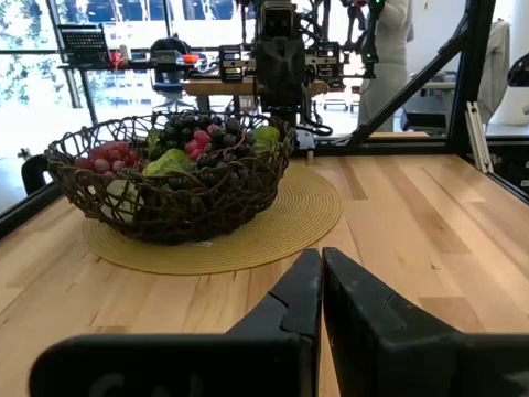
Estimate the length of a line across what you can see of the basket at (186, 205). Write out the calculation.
Actual span ≈ 25.4 cm
Edges: (51, 175), (278, 181)
Span in pixels = √((278 - 51)² + (181 - 175)²) = 227 px
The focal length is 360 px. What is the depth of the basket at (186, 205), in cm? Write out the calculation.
Distance from the camera = focal length · actual span / span in pixels = 360 · 25.4 / 227 = 40.3 cm
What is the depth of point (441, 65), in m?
0.688
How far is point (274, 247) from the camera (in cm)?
42.6
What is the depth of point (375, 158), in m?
0.726
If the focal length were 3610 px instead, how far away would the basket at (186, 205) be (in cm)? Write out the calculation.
Distance from the camera = focal length · actual span / span in pixels = 3610 · 25.4 / 227 = 403.9 cm
